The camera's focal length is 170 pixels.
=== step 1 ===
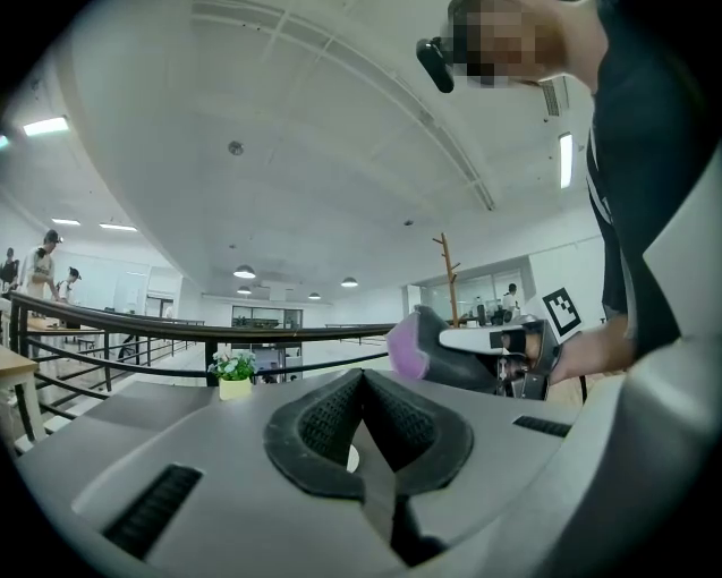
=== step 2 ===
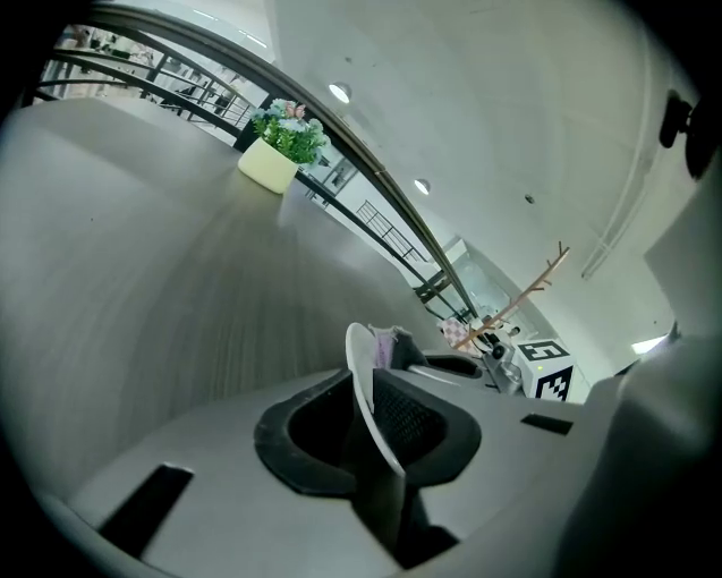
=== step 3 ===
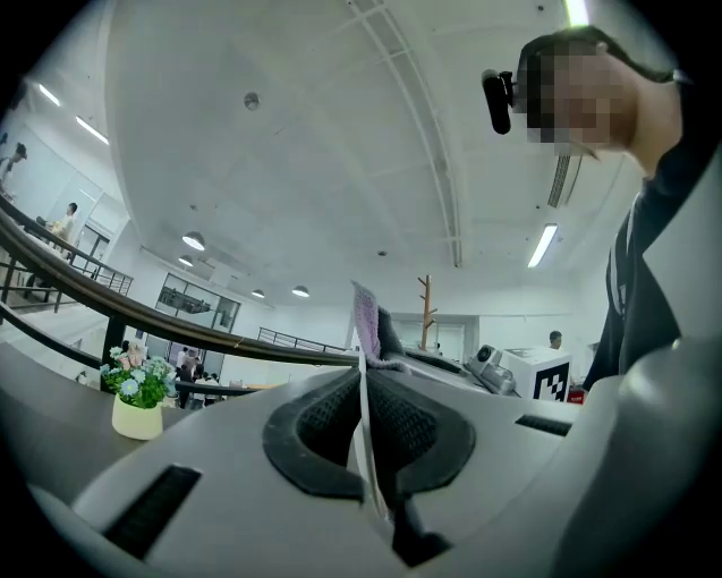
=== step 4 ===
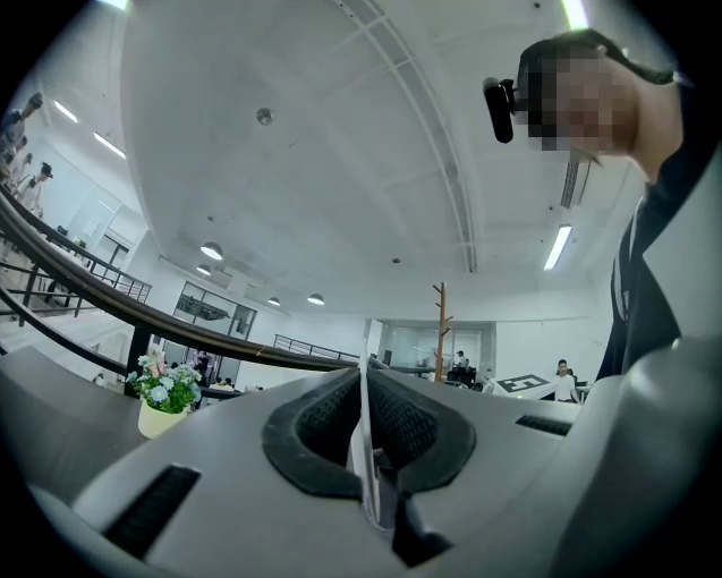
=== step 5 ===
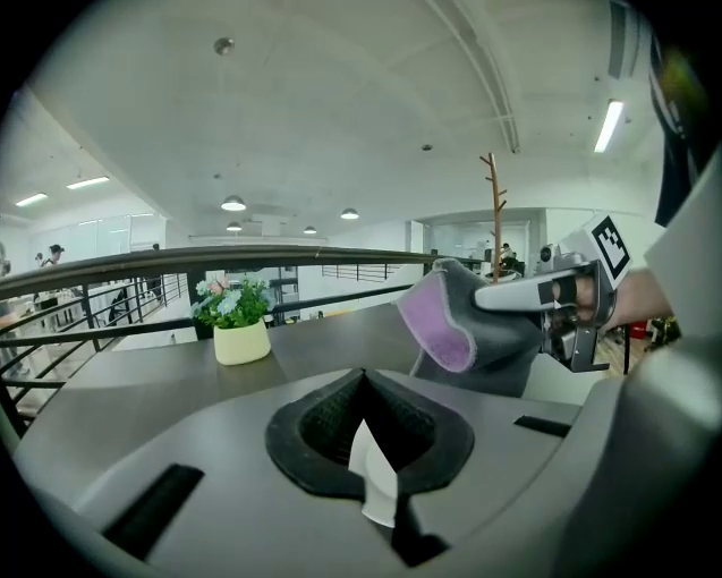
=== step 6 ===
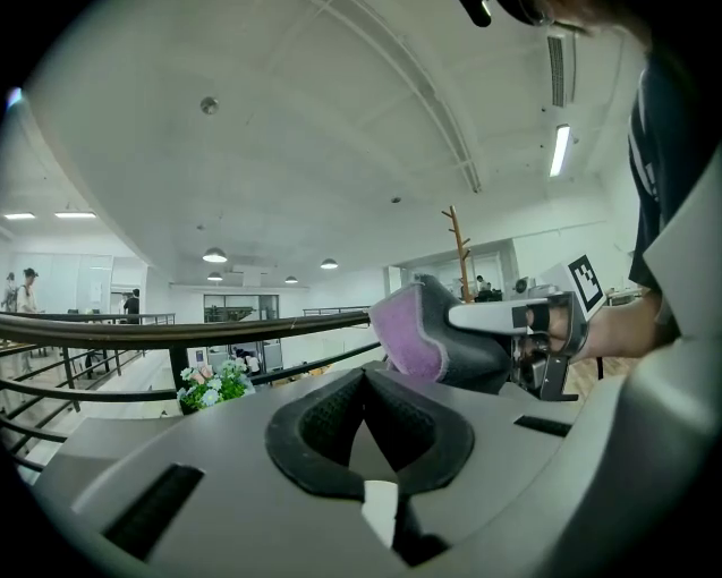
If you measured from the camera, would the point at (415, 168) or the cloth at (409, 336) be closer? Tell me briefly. Going with the cloth at (409, 336).
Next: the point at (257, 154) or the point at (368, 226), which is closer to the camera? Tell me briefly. It's the point at (257, 154).
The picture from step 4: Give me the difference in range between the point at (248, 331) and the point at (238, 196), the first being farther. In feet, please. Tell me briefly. Just about 9.9 feet.
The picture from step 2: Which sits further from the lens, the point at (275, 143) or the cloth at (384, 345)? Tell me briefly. The point at (275, 143) is more distant.
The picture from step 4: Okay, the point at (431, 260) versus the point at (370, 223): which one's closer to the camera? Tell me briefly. I'd say the point at (370, 223).
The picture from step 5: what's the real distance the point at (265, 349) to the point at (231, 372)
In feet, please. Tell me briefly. It comes to 0.3 feet.
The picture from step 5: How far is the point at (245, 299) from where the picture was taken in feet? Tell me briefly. Estimated at 1.1 feet.
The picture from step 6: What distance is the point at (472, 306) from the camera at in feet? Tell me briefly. Approximately 0.5 feet.
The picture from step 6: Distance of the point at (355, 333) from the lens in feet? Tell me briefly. That's 19.9 feet.
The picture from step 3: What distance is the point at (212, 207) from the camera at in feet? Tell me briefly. The depth is 10.9 feet.
